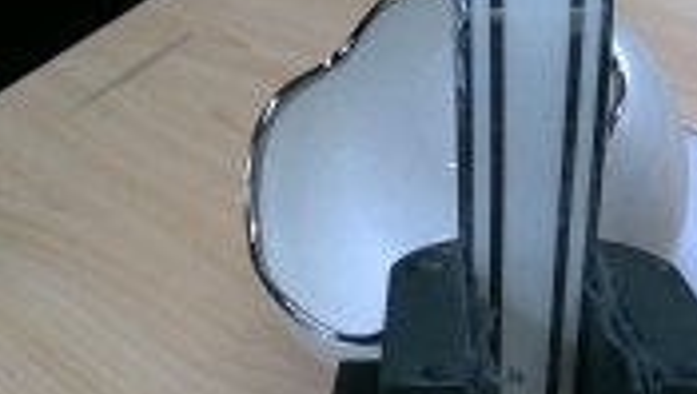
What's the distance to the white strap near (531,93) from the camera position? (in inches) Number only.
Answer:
3.3
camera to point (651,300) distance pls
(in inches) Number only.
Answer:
3.4
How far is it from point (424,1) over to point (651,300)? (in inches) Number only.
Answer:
8.4
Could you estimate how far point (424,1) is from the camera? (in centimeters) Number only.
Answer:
28.6
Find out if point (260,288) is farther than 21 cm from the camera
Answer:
Yes
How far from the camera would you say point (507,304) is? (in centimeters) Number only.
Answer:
9.0
